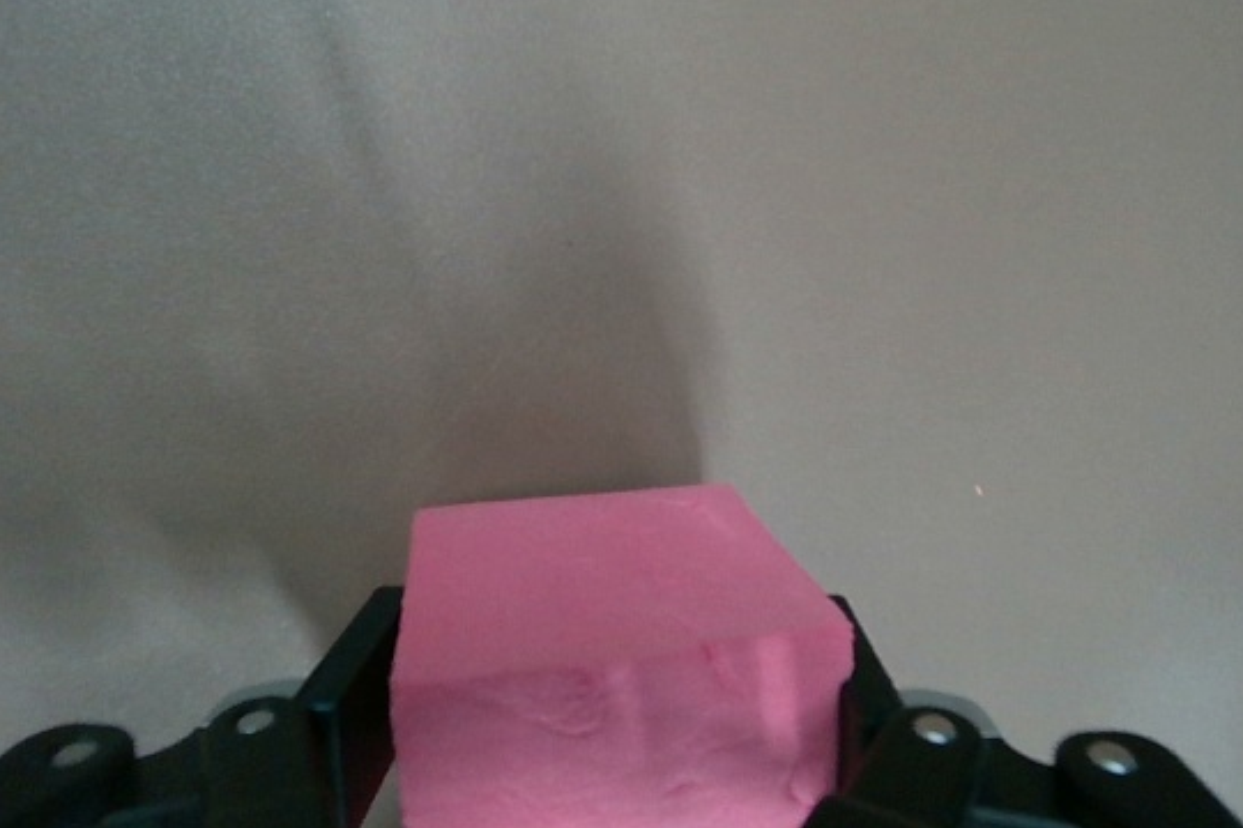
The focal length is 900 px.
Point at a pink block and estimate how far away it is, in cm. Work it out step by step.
Pixel: (622, 668)
Endpoints: (394, 675), (848, 675)
Apparent size = 848 - 394 = 454 px
True size ≈ 5.9 cm
Distance from the camera = focal length × true size / apparent size = 900 × 5.9 / 454 = 11.7 cm
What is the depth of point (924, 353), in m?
0.197
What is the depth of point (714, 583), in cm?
12.7
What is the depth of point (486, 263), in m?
0.160
